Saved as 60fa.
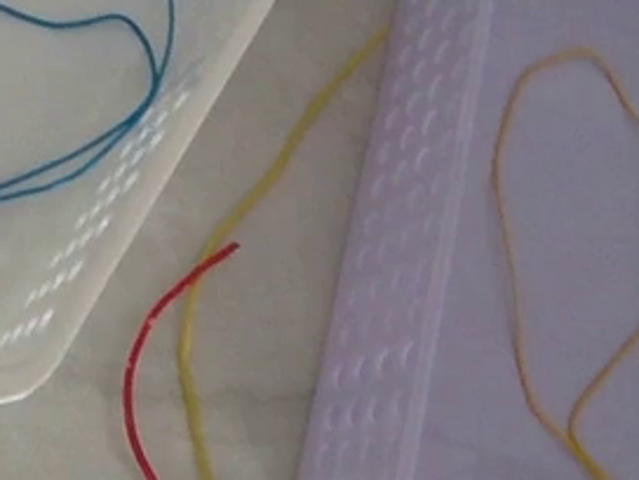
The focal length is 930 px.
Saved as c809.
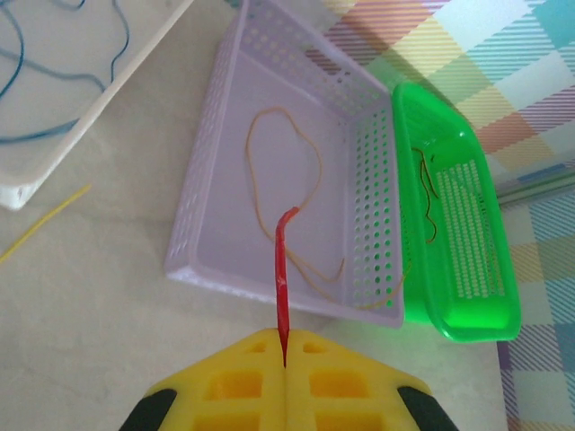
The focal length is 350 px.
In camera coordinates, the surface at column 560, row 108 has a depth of 59.6 cm.
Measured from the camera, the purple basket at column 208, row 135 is 32.5 cm away.
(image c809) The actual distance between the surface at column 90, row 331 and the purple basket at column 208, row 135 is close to 19.1 cm.
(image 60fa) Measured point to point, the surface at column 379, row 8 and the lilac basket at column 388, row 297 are 14.8 cm apart.
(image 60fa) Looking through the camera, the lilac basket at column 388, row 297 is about 30.8 cm away.
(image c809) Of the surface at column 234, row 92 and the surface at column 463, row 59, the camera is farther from the surface at column 463, row 59.
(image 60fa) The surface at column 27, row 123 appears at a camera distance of 30.9 cm.
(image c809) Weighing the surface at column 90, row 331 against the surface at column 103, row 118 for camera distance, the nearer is the surface at column 90, row 331.
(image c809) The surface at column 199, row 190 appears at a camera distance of 28.6 cm.
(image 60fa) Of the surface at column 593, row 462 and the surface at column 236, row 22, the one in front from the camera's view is the surface at column 236, row 22.
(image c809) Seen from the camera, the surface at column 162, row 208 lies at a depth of 33.5 cm.
